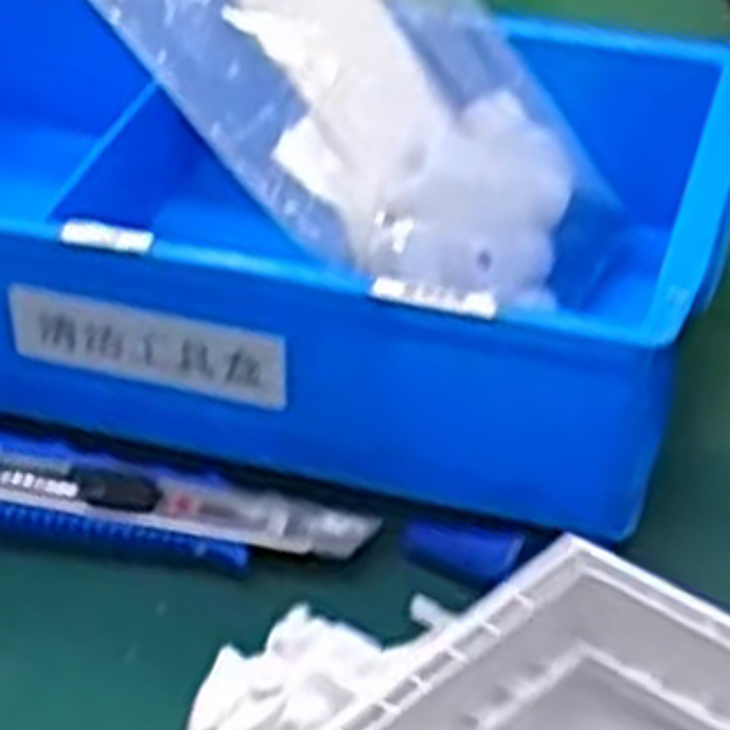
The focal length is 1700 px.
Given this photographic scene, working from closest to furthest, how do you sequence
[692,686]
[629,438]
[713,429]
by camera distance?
1. [692,686]
2. [629,438]
3. [713,429]

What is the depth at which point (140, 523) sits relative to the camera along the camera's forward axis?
560 mm

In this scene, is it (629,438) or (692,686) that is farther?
(629,438)

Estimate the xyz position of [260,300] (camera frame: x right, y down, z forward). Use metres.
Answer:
(-0.034, -0.021, 0.547)

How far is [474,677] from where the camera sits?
1.517ft

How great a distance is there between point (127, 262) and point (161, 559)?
99 millimetres

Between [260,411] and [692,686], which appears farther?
[260,411]

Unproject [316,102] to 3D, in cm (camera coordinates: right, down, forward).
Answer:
(-1.7, -9.1, 59.0)

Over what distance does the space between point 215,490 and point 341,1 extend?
0.625ft

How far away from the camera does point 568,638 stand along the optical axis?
0.474 meters

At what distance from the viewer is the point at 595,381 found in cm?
52.6

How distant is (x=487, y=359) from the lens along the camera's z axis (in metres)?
0.532

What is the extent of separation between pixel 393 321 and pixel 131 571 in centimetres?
12.2

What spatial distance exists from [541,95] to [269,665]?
26.0 cm

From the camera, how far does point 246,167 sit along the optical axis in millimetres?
549

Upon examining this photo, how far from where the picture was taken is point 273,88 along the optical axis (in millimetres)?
577

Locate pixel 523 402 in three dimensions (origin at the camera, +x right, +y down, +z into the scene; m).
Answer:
(0.050, 0.012, 0.540)

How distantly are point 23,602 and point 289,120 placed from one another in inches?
7.32

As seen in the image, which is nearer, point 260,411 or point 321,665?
point 321,665

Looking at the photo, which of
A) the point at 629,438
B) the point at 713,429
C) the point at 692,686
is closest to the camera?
the point at 692,686

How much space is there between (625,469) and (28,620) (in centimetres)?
19.9

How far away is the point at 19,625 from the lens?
548 millimetres

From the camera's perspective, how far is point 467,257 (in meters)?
0.597
